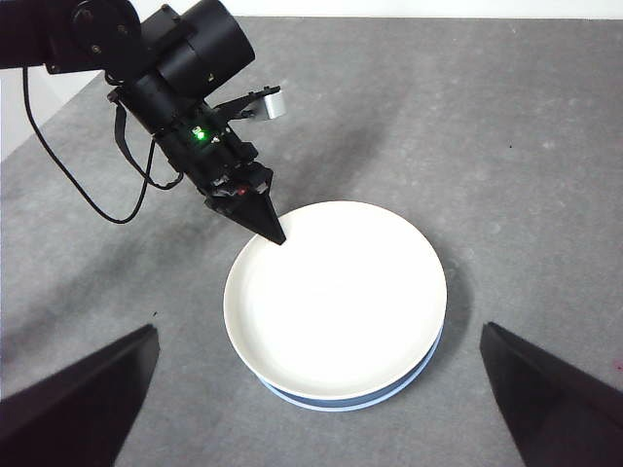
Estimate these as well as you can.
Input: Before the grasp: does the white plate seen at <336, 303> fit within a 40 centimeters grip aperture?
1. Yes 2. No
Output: 1
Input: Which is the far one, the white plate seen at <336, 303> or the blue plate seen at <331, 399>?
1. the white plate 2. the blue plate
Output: 1
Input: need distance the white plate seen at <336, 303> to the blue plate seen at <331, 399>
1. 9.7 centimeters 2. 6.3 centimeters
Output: 1
